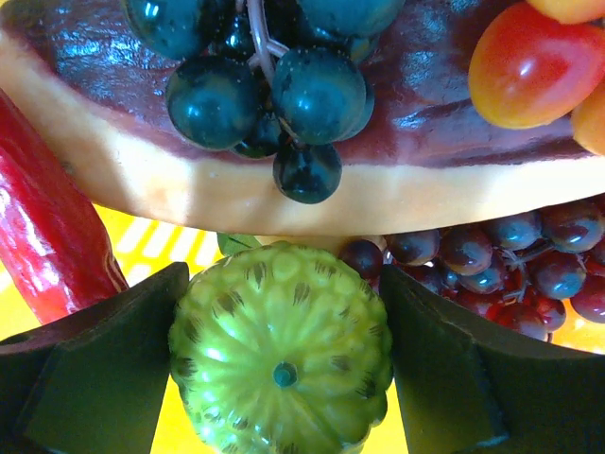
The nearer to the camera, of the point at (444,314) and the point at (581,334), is the point at (444,314).
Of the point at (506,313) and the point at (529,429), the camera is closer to the point at (529,429).
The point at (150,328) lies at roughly 4.0 in from the camera.
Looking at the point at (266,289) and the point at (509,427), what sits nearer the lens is the point at (509,427).
